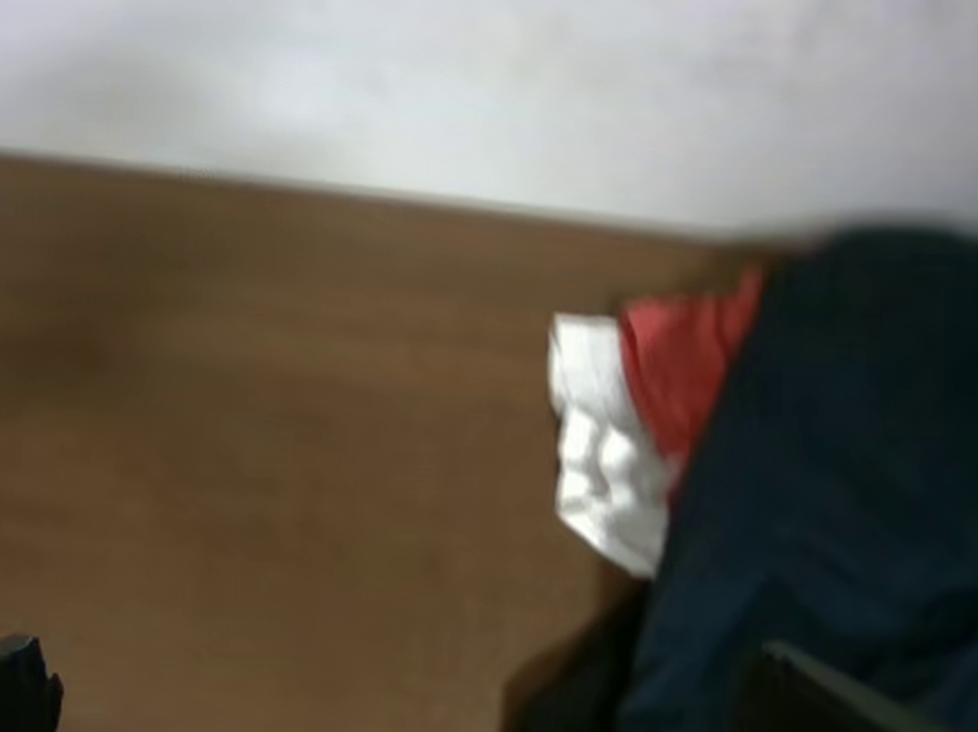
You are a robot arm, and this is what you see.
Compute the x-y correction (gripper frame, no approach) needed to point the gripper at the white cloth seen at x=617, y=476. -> To line the gripper up with the white cloth seen at x=617, y=476 in its own frame, it should move 13.0 cm right and 14.4 cm down.
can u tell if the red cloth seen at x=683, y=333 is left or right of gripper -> Hmm, right.
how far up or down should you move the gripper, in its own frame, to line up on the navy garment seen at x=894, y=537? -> The gripper's vertical error to the navy garment seen at x=894, y=537, expressed in its own frame, is 13.9 cm down.
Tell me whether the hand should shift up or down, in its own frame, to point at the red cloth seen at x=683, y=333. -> In the tool frame, pointing straight at the red cloth seen at x=683, y=333 requires the gripper to move down.
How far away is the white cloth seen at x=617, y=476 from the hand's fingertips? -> Close to 36.1 cm.
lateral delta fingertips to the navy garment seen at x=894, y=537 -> Roughly 24.9 cm right for the navy garment seen at x=894, y=537.
